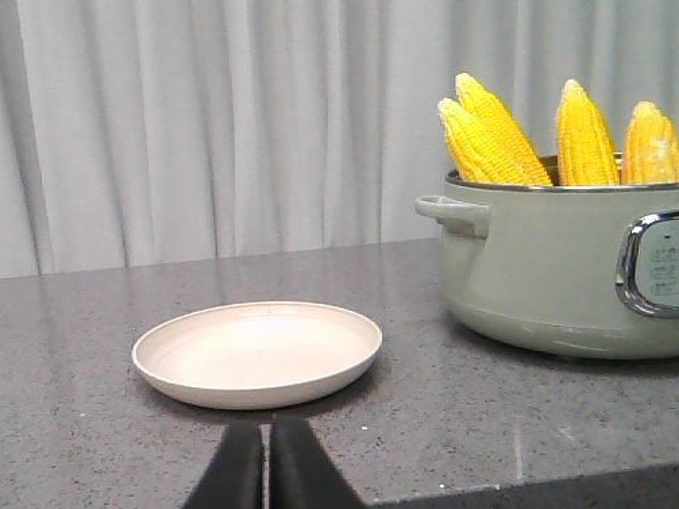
In image terms, the vertical direction the side handle must move to reach the white plate located at (259, 354) is down.
The side handle sits, compared with the white plate located at (259, 354), to the right in the photo.
In the image, the pot located at (563, 270) is, relative to the white plate located at (259, 354), on the right.
Toward the pot located at (563, 270), the white plate located at (259, 354) must move in the image in this vertical direction: up.
